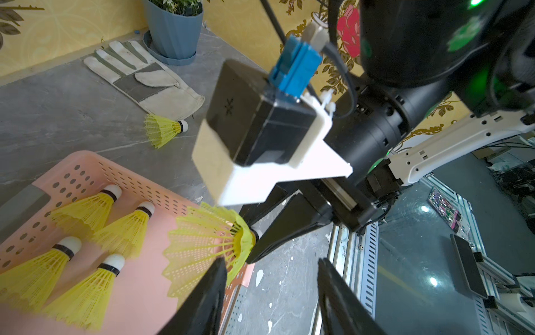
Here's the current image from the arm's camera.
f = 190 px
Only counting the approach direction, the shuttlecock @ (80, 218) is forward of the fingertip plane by 12.9 cm.
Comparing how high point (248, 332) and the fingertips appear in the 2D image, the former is lower.
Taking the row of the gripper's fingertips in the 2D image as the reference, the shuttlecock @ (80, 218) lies above it.
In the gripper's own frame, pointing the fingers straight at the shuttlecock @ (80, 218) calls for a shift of 25.2 cm left and 8.7 cm down.
